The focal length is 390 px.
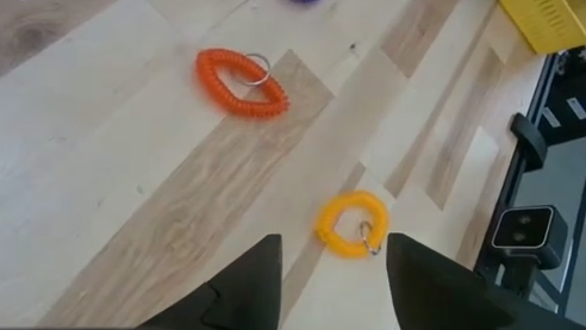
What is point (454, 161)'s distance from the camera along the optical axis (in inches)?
13.29

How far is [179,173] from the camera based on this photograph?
216 mm

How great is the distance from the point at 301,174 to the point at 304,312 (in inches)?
3.44

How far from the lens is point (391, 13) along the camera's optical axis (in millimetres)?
344

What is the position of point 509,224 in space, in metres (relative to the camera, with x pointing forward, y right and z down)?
(0.321, 0.185, 0.051)

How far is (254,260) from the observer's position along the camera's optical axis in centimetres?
8.5

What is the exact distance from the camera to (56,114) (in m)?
0.194

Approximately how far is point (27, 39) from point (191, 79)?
8.1 centimetres

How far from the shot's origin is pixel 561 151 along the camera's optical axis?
2.196 meters

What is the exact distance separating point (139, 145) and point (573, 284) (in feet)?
7.873

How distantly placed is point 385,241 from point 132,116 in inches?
7.33

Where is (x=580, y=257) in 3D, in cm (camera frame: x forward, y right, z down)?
(202.7, 157.6, 50.8)

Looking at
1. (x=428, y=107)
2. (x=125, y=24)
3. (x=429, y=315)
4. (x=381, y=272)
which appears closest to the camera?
(x=429, y=315)

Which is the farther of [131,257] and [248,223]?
[248,223]

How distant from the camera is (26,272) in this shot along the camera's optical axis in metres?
0.172

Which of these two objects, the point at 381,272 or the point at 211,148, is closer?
the point at 211,148

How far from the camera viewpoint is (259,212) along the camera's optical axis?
0.234 metres

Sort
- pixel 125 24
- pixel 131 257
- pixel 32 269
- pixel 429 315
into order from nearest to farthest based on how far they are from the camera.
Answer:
pixel 429 315 → pixel 32 269 → pixel 131 257 → pixel 125 24

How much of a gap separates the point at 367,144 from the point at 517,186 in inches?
7.65

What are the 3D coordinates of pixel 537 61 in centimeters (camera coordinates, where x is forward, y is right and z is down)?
(46.3, 29.8, -12.6)

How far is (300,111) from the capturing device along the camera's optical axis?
0.881 ft

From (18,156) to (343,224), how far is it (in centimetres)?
18.7

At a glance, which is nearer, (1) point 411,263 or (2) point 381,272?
(1) point 411,263
